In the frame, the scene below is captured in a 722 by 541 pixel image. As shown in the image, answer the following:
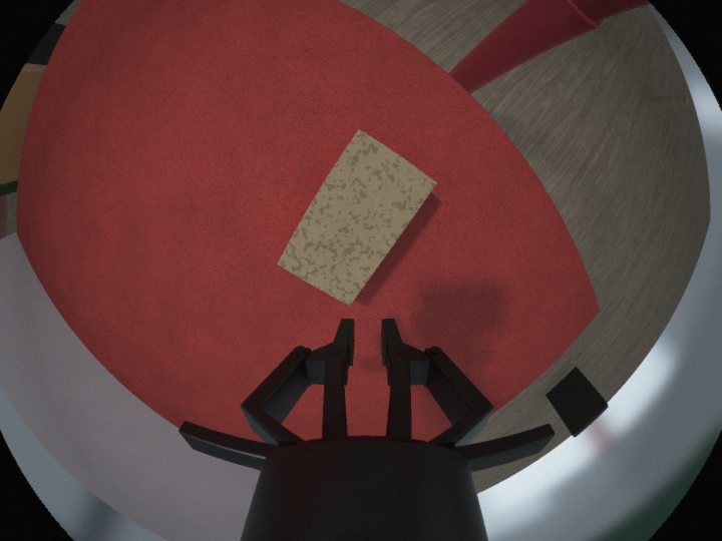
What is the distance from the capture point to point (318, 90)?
0.536 feet

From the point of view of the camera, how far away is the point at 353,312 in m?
0.239

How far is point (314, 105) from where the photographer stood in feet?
0.553

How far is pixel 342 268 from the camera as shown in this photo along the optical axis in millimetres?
180

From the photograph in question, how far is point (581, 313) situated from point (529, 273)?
0.152 metres

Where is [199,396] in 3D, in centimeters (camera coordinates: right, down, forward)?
(-25.9, 20.1, 29.7)

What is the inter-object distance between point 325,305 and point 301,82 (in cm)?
20.7

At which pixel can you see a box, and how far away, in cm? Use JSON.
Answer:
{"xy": [355, 218], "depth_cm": 16.6}

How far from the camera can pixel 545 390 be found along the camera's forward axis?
4.963 ft

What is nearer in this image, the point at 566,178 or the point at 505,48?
the point at 505,48

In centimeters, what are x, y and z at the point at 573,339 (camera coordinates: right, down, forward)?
(33.3, 10.8, 27.3)

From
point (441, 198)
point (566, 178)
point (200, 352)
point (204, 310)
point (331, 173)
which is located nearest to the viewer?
point (331, 173)

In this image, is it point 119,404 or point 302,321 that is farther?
point 119,404

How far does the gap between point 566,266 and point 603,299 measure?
1.861m

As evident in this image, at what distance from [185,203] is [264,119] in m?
0.113

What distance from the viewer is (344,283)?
18.4 cm

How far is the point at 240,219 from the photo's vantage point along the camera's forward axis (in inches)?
7.97

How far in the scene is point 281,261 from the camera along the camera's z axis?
6.95 inches
